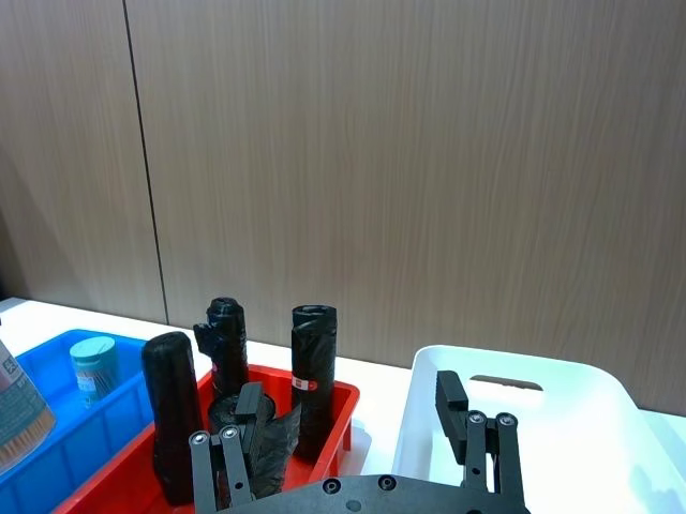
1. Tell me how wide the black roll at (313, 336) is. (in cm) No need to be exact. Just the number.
4
